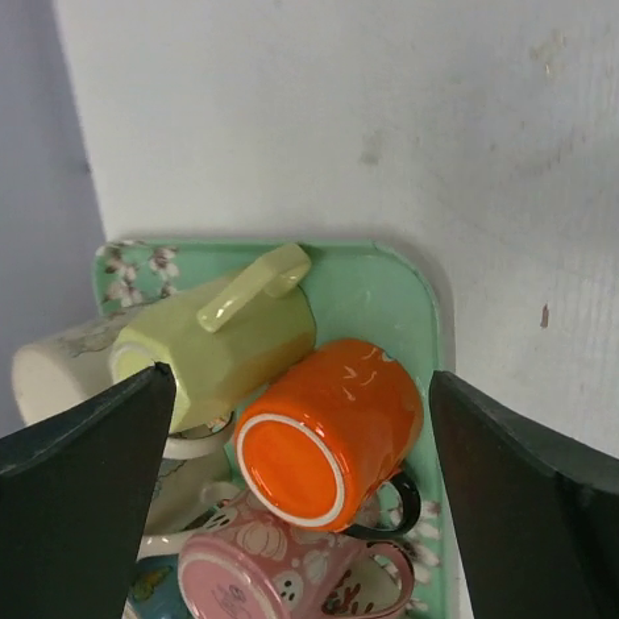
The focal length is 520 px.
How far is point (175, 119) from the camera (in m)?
0.355
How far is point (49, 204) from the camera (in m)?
0.413
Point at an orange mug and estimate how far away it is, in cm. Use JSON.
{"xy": [333, 430], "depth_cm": 26.3}
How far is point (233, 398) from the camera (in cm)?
29.8
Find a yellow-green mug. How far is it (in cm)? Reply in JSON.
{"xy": [228, 343], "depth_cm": 28.6}
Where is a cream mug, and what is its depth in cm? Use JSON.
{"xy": [49, 369], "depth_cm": 33.4}
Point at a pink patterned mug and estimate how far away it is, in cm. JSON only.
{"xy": [281, 566], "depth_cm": 28.9}
